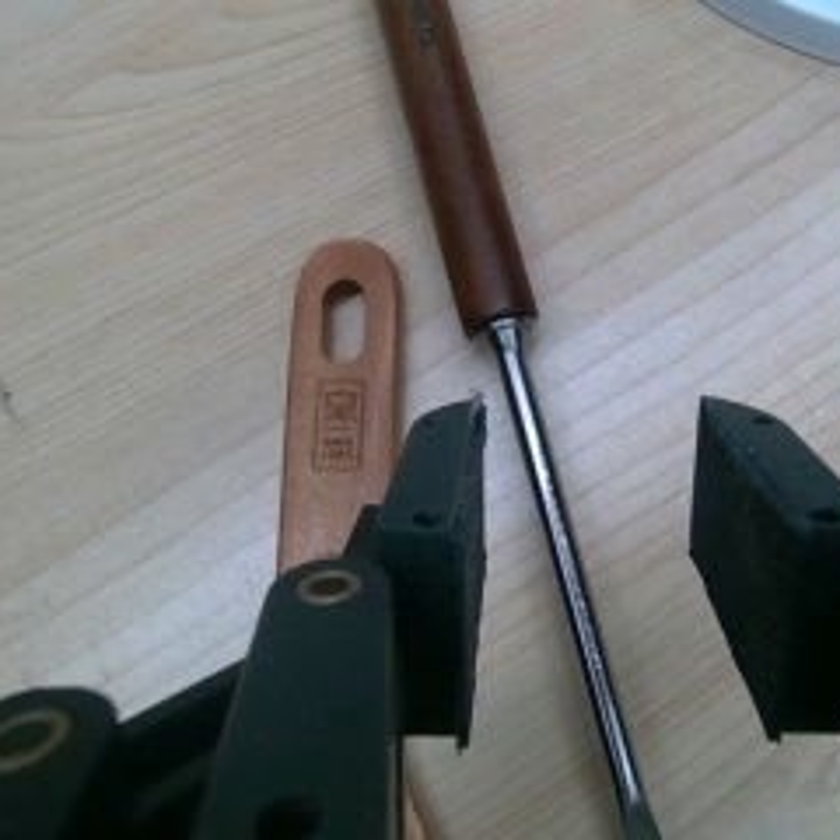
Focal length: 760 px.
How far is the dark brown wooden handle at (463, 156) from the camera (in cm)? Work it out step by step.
Real size ≈ 1.6 cm
Edge pixels: (420, 169), (488, 150)
Apparent size = √((488 − 420)² + (169 − 150)²) = 71 px
Depth = focal length × real size ÷ apparent size = 760 × 1.6 ÷ 71 = 17.1 cm
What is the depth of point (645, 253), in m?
0.182
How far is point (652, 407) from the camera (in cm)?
17.5
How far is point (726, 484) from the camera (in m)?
0.093
